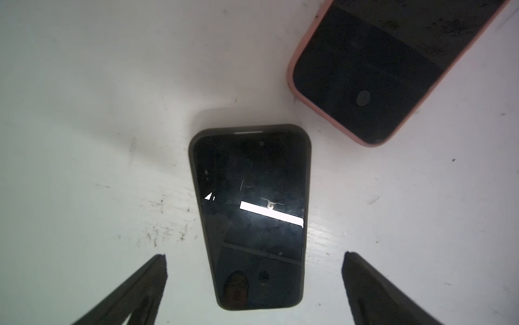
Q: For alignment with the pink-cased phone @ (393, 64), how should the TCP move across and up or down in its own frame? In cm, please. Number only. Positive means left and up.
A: (-7.3, 8.7)
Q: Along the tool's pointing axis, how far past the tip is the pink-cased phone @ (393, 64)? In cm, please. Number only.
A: 4.5
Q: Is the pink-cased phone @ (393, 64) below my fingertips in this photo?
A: no
